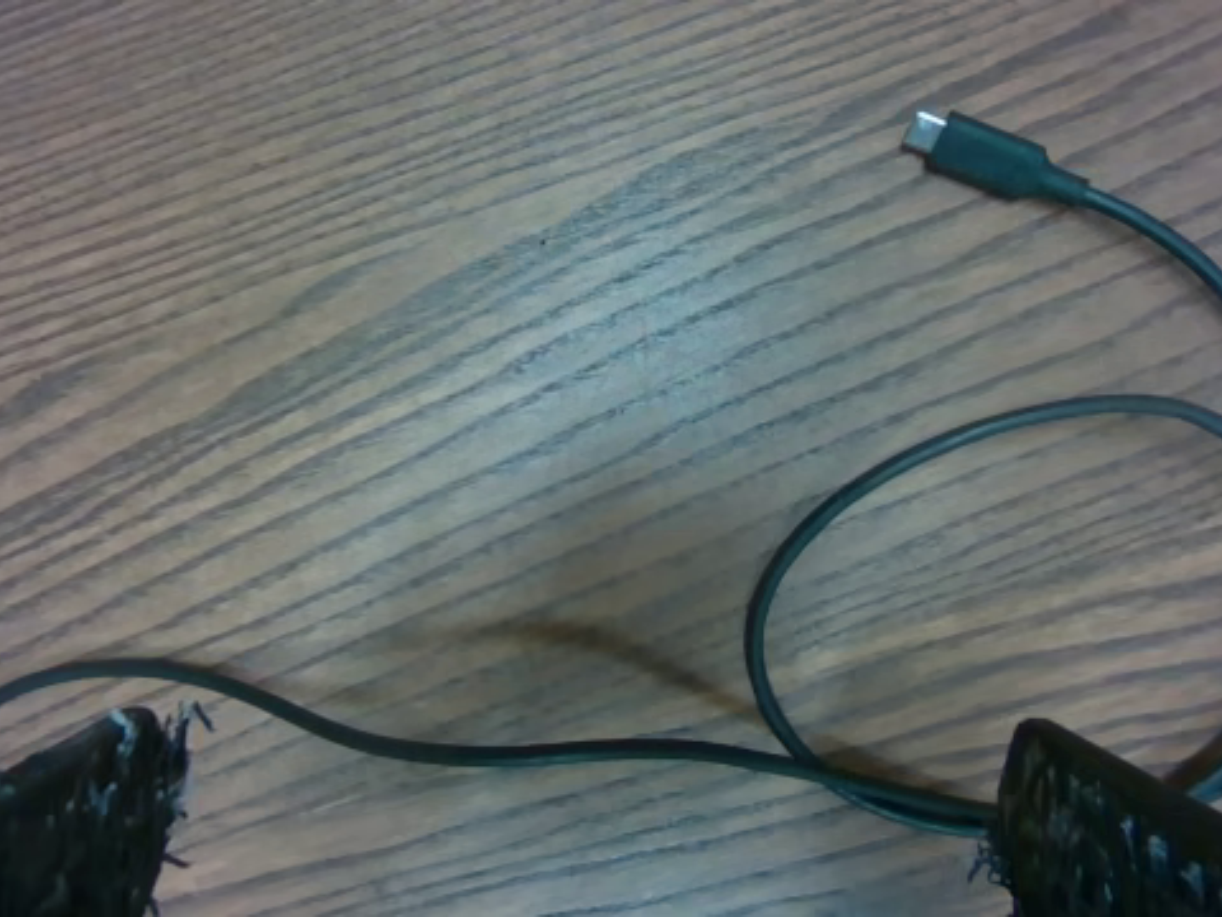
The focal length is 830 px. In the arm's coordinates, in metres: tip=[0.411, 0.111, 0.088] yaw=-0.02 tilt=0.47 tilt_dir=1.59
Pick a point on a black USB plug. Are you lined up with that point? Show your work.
Black USB plug: at (994, 161)
Spot straight below the gripper: (614, 624)
Gap right in the image ≈ 0.086 m
Gap up in the image ≈ 0.105 m
Image right, in the arm's axes = (cos(yaw), sin(yaw)) = (cos(-0.02), sin(-0.02)) = (1.000, -0.020)
Image up, in the arm's axes = (-sin(yaw), cos(yaw)) = (0.020, 1.000)
Move = gap right × image right + gap up × image up = 0.086 × (1.000, -0.020) + 0.105 × (0.020, 1.000) = (0.088, 0.103) m
New position = tip + move = (0.411, 0.111) + (0.088, 0.103) = (0.499, 0.214) m
Distance to move = √(0.088² + 0.103²) = 0.135 m
Lined up (within 0.02 m)? 0.135 ≥ 0.02, so no
